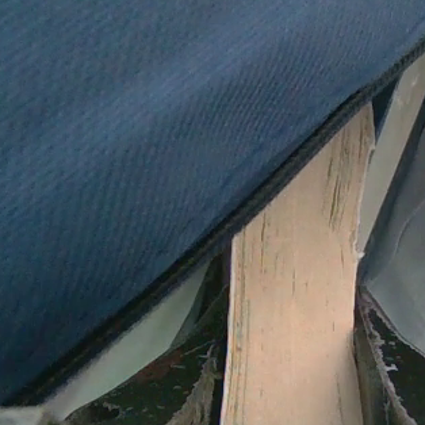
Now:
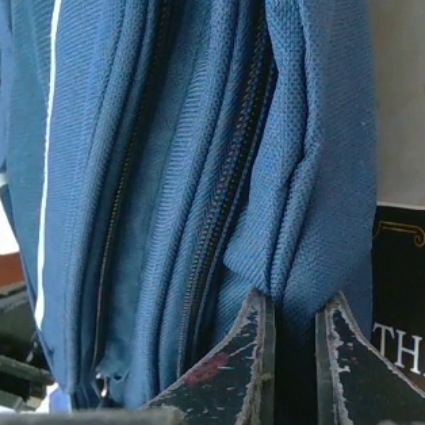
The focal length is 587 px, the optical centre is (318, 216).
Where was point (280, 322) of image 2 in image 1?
on the gripper
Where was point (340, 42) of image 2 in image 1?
out of view
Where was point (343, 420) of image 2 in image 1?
on the gripper
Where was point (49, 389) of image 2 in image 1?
out of view
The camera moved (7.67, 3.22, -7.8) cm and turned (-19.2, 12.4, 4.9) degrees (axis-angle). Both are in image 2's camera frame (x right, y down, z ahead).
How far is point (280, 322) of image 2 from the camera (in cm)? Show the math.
Same point in image 1: it moves with the camera, so can't triangulate
Depth: about 11.3 cm
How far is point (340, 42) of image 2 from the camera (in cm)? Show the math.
Same point in image 1: out of view, so can't triangulate
Depth: about 14.0 cm
